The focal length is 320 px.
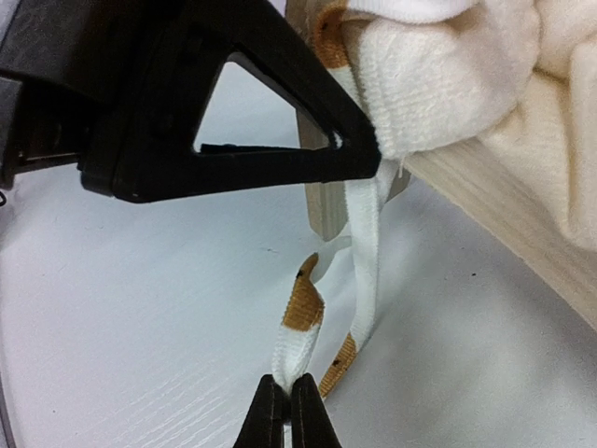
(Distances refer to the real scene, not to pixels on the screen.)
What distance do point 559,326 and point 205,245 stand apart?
0.716ft

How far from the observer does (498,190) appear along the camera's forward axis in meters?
0.08

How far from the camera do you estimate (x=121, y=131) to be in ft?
0.20

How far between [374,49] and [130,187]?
0.240 feet

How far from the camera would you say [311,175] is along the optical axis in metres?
0.09

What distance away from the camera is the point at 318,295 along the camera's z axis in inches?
3.53

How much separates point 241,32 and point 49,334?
0.703ft

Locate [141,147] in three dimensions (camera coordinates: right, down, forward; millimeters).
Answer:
(-34, -17, 65)

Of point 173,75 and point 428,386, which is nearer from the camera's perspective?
point 173,75

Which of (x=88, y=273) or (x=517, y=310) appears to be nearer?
(x=517, y=310)

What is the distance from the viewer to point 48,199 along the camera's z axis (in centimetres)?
25.5

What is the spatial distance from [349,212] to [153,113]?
7.9 cm

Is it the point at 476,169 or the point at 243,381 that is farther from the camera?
the point at 243,381

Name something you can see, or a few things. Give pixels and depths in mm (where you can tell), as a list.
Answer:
- tie [367,260]
- bed [504,200]: 79 mm

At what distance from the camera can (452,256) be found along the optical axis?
0.553 feet

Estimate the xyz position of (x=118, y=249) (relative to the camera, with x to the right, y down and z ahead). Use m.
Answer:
(-0.121, 0.017, 0.202)

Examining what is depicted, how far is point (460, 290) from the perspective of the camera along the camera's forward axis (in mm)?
155

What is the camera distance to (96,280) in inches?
7.39
